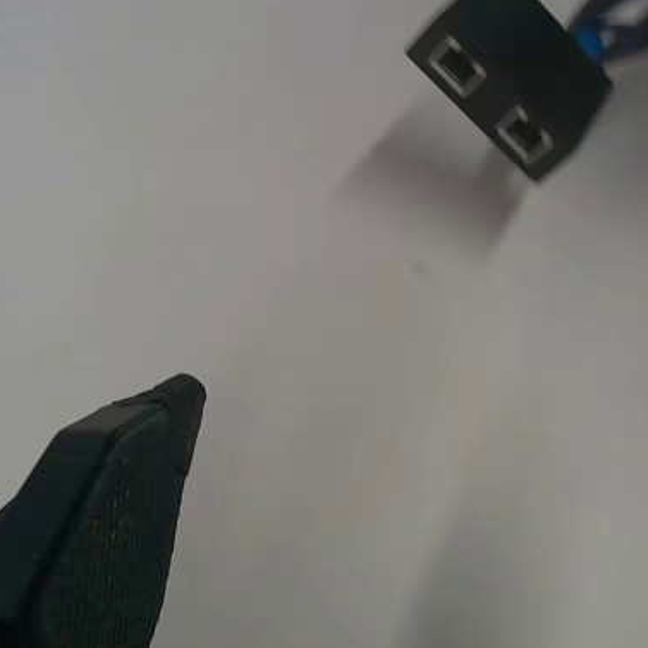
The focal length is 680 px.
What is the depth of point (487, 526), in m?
0.180
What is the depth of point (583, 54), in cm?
22.2
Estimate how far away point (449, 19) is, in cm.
20.9
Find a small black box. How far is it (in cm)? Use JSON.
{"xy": [497, 50], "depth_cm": 21.3}
